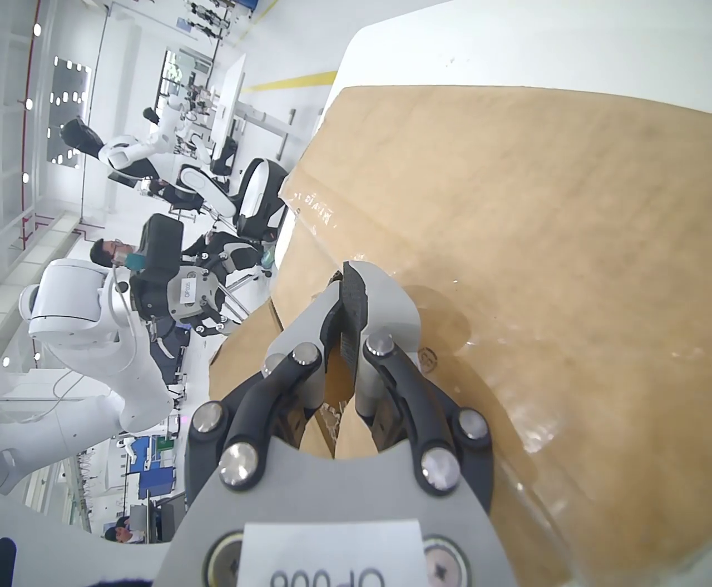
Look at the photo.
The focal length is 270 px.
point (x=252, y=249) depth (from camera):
15.3 inches
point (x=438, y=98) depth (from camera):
5.5 inches
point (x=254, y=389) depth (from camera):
2.9 inches
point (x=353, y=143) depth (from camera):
8.1 inches
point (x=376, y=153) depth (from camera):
7.1 inches
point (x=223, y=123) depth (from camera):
68.1 inches
